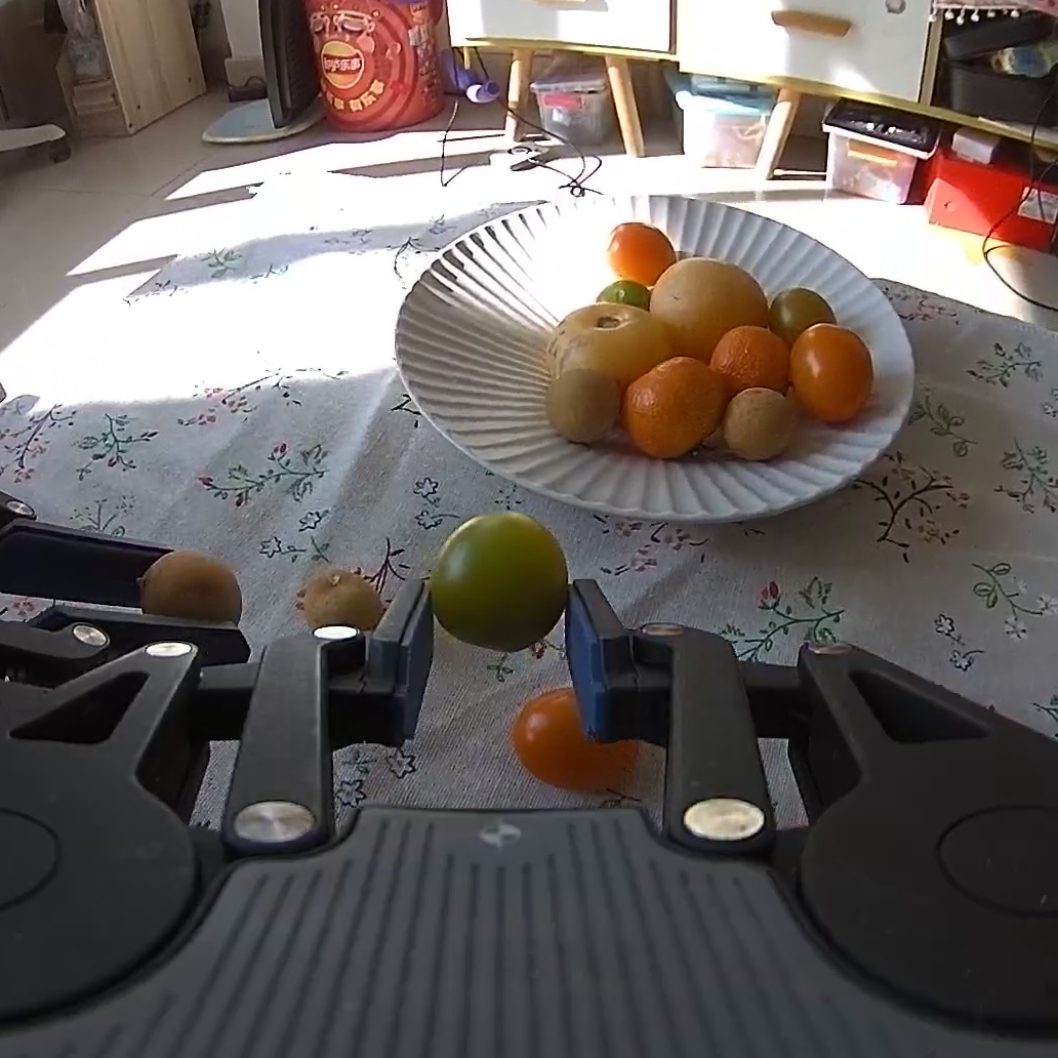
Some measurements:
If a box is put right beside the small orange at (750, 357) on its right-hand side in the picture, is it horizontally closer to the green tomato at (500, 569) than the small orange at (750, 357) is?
No

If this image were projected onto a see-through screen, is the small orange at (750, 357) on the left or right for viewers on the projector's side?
Right

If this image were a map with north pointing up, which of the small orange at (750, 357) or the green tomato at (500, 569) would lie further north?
The small orange

